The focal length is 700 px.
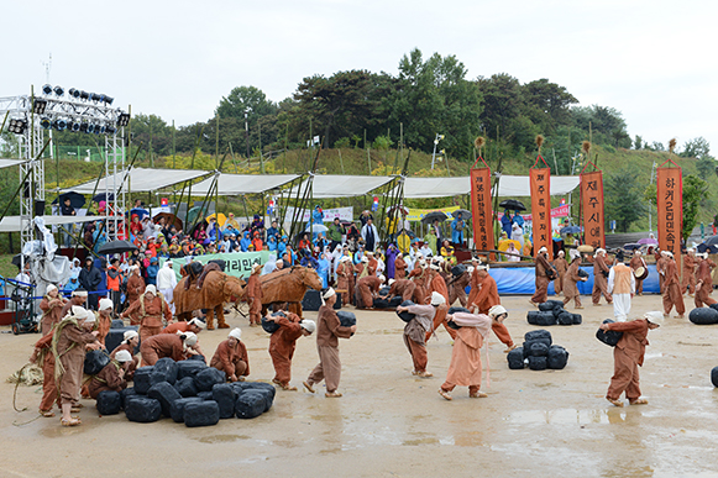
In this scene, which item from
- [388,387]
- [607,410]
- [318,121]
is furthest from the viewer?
[318,121]

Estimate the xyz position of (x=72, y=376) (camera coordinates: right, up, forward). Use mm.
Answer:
(-3378, -1616, 8259)

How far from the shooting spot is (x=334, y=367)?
30.9 feet

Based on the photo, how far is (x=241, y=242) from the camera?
21123mm

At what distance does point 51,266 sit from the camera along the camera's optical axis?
16150 millimetres

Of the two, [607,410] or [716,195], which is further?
[716,195]

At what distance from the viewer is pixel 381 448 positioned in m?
6.98

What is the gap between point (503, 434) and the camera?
741 centimetres

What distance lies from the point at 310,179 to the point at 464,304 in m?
8.16

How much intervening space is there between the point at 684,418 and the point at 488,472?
3038 mm

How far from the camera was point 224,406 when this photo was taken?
27.0 ft

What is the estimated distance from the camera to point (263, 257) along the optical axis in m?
19.3

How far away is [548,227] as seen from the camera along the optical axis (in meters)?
21.5

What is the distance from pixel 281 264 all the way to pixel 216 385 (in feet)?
26.5

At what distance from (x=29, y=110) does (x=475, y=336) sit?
12.8 metres

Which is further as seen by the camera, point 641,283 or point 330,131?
point 330,131

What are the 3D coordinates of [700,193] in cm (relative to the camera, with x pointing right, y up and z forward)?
(1780, 239, 3633)

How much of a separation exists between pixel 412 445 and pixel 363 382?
317 cm

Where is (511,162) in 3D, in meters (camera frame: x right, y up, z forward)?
(10.22, 5.15, 46.90)

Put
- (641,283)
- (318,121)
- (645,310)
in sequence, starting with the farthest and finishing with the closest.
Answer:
(318,121)
(641,283)
(645,310)

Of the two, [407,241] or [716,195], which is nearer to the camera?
[407,241]

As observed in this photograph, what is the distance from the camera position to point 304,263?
737 inches

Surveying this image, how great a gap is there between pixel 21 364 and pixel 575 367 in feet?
29.8
